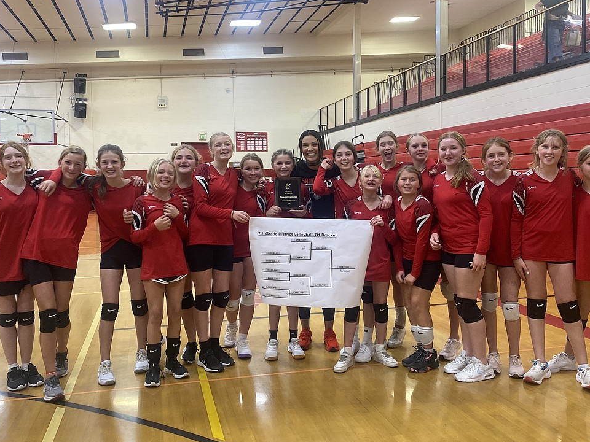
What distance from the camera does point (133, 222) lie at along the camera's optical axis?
10.6 feet

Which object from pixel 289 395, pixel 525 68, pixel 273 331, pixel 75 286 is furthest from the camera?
pixel 525 68

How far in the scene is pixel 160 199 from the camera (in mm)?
3232

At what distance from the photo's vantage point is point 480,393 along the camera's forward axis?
3.06 m

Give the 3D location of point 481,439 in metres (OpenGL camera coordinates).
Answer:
(0.99, -1.16, -2.53)

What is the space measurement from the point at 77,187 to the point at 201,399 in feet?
5.53

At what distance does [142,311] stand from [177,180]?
3.25ft

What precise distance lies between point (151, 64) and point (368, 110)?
8853mm

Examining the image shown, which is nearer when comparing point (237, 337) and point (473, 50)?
point (237, 337)

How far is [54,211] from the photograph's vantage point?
3.19 metres

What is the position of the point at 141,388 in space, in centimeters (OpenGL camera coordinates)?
(-106, -116, -331)

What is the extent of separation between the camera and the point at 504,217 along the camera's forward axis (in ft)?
10.4

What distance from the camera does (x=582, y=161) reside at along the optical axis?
3007 millimetres

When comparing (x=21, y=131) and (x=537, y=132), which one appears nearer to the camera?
(x=537, y=132)

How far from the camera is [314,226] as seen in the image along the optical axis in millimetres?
3412

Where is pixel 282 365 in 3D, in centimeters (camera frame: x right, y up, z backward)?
(-10, -111, -365)

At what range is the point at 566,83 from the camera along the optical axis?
7559 mm

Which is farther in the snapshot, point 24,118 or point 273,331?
point 24,118

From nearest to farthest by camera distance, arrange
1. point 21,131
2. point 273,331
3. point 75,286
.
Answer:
point 273,331 < point 75,286 < point 21,131

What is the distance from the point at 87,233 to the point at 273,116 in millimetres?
8577

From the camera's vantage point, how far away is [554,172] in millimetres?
3091

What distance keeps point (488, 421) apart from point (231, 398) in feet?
5.13

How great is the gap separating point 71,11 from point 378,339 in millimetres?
15211
